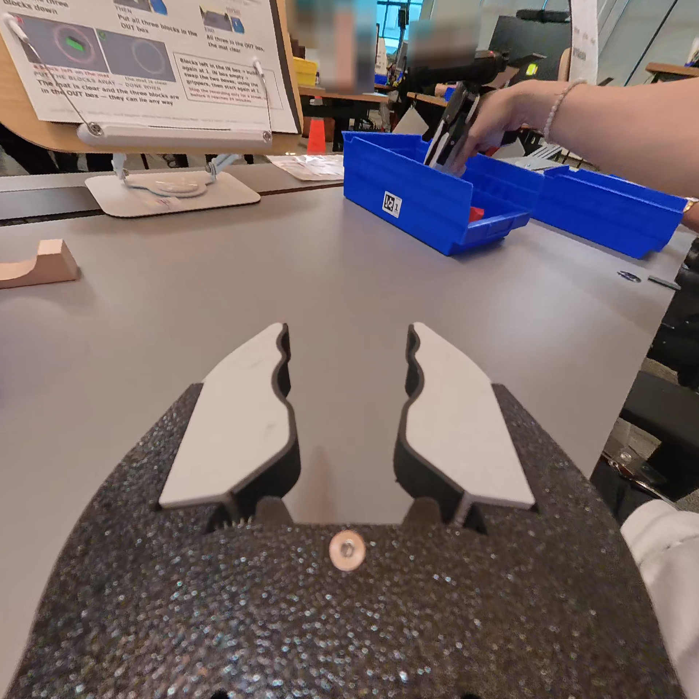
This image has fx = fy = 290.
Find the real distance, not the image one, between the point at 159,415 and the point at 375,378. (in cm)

16.5

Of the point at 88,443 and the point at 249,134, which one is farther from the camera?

point at 249,134

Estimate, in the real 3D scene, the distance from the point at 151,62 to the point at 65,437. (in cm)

40.2

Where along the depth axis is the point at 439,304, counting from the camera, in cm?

35.3

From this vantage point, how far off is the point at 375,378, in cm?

25.6

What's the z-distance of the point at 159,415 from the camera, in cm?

20.4

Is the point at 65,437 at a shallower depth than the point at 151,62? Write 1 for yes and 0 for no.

1

